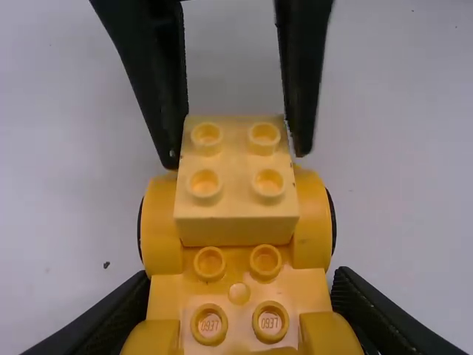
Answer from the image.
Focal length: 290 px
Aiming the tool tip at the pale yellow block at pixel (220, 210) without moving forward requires 6 mm left and 33 mm up.
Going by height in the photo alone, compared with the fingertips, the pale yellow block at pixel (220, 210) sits higher.
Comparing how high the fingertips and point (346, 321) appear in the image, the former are higher.
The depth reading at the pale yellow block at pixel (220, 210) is 74 mm.
